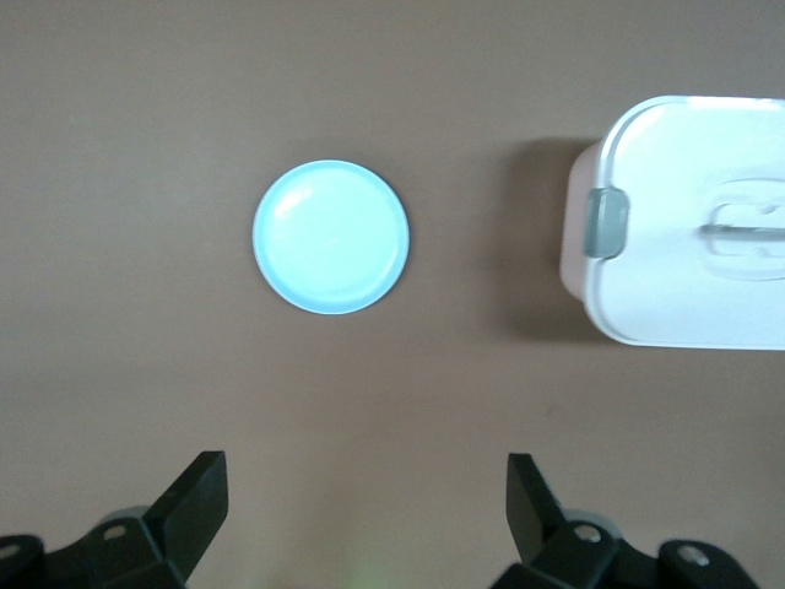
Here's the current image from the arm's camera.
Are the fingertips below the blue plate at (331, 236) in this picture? yes
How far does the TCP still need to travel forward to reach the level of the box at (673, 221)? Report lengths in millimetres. 297mm
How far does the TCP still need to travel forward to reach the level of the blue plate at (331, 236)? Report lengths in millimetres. 432mm
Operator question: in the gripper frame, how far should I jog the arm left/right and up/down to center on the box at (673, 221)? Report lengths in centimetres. right 27.4cm, up 11.1cm
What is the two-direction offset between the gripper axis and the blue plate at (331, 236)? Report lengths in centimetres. left 7.0cm, up 10.3cm
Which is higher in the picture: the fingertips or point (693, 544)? the fingertips
